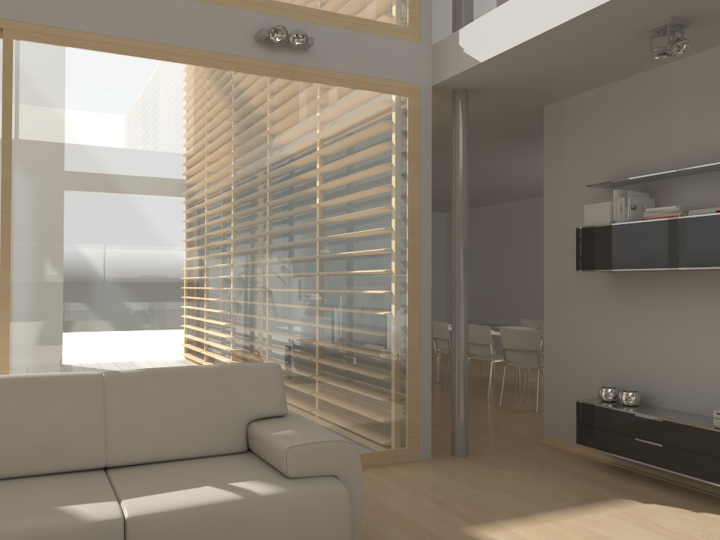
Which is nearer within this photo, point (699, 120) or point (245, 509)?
point (245, 509)

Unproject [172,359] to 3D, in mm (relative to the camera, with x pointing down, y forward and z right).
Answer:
(539, 4029, -1129)

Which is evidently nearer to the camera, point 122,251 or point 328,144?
point 122,251

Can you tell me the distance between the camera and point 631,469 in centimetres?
459

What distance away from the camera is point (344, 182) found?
15.0 feet

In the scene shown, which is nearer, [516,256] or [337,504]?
[337,504]

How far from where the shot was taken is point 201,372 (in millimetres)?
3303

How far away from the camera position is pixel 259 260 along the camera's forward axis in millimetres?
4287

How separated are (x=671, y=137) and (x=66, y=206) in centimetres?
376

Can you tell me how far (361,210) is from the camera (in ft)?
15.2

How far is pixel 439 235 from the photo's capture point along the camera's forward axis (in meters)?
13.3

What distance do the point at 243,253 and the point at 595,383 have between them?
2.71 m

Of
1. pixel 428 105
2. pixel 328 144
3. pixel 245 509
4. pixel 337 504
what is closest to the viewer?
pixel 245 509

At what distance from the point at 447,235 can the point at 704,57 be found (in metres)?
9.18

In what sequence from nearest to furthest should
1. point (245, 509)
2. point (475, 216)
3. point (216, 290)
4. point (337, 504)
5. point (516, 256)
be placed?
1. point (245, 509)
2. point (337, 504)
3. point (216, 290)
4. point (516, 256)
5. point (475, 216)

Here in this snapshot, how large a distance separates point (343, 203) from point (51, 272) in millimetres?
1877

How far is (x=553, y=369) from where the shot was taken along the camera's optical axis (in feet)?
17.4

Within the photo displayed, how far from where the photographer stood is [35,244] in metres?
3.70

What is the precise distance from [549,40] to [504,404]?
4168 millimetres

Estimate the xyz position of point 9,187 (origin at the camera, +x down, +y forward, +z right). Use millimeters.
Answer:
(-452, 3647, -1918)

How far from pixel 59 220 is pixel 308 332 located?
5.46ft

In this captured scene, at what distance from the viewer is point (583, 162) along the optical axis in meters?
5.06

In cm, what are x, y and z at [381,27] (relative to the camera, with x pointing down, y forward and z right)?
(-170, 472, 15)
